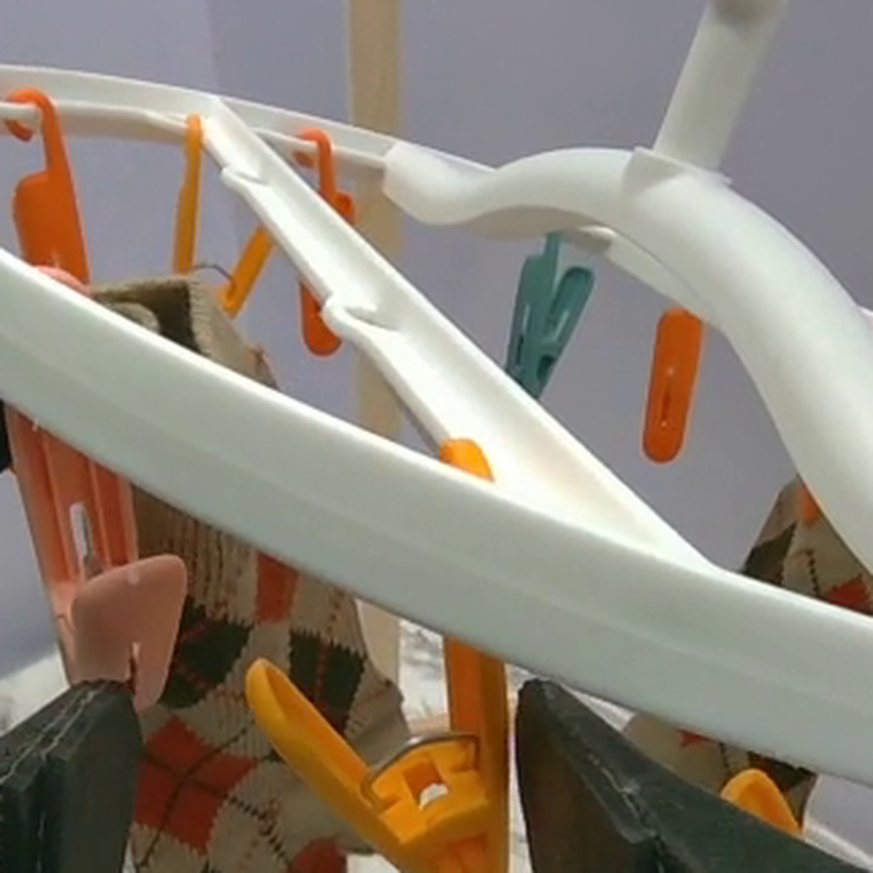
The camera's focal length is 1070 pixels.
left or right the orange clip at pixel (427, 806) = Right
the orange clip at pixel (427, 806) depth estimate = 14.7cm
